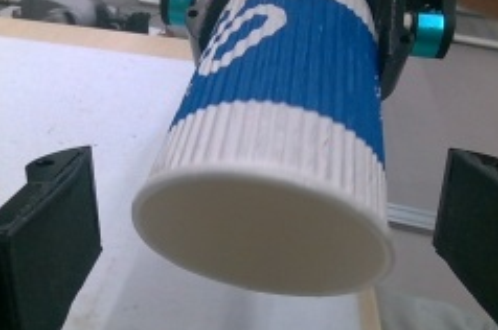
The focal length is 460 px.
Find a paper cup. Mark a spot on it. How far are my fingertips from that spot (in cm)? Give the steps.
Where the fingertips would meet: at (264, 198), depth ≈ 11.4 cm
Paper cup: at (260, 199), depth ≈ 9.8 cm
Forward = object depth - fingertip depth = 9.8 - 11.4 = -1.6 cm
Right of the fingertips ≈ -0.2 cm
Down from the fingertips ≈ -0.1 cm
Distance = √(forward² + right² + down²) = √((-1.6)² + (-0.2)² + (-0.1)²) = 1.6 cm
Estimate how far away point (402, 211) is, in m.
1.31
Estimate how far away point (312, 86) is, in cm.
11.3
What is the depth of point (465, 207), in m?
0.09
